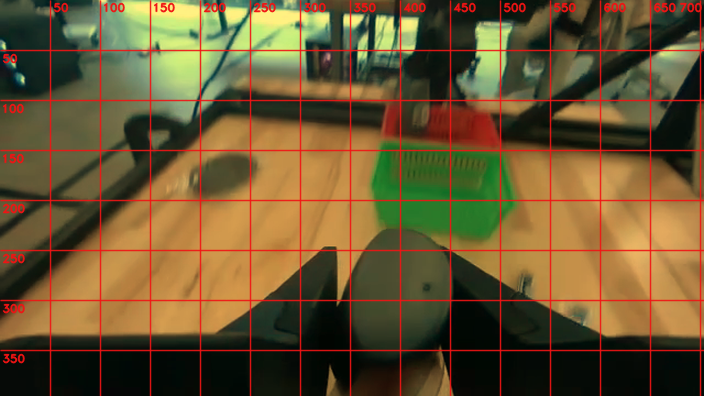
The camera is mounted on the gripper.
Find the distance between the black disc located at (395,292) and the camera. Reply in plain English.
Somewhere near 0.074m.

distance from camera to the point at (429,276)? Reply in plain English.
I'd estimate 0.077m.

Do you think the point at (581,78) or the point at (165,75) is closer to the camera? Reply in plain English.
It looks like the point at (581,78) is nearer.

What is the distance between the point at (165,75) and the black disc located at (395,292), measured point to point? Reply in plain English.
Roughly 3.619m in a straight line.

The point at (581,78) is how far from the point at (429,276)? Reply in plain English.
Straight line: 0.560m.

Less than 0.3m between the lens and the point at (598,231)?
No.

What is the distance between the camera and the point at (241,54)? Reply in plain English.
Roughly 3.399m from the viewpoint.

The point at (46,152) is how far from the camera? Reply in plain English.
I'd say 2.098m.

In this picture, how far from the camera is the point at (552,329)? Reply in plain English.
Its depth is about 0.060m.

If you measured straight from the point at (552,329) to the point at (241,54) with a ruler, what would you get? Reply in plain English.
Estimated: 3.799m.

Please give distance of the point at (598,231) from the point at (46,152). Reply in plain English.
About 2.724m, straight-line.

